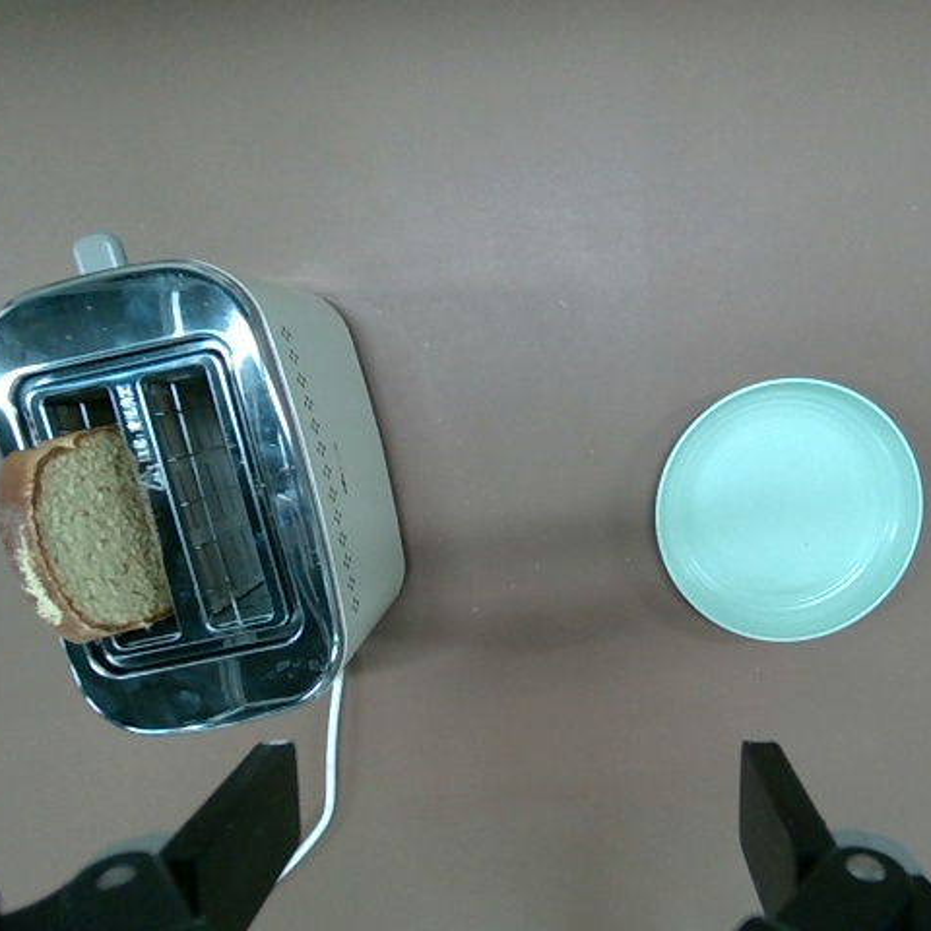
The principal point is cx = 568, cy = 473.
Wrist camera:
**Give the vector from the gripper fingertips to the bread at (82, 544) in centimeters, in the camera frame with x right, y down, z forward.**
[-23.2, -2.8, 20.6]

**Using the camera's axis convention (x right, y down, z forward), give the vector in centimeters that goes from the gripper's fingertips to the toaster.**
[-16.3, -11.1, 21.7]

